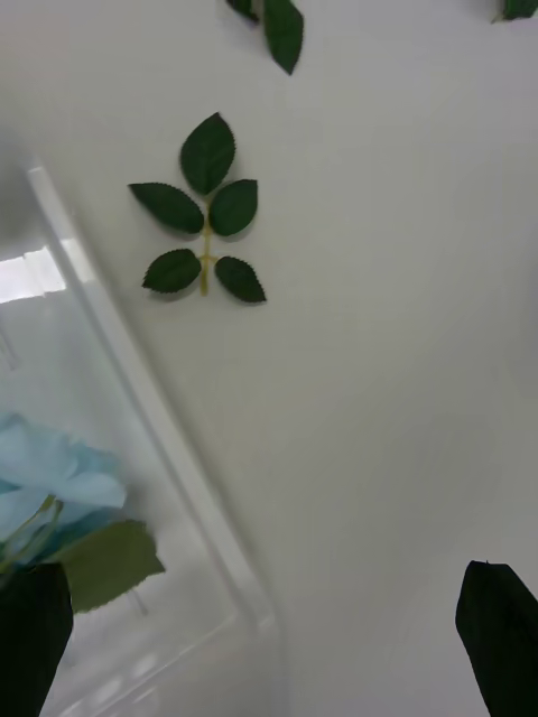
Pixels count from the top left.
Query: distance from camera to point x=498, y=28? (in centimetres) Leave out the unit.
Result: 45.1
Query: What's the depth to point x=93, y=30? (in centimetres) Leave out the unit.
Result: 33.6
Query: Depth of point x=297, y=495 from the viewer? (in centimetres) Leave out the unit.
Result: 32.3
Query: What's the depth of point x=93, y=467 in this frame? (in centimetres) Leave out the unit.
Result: 27.7
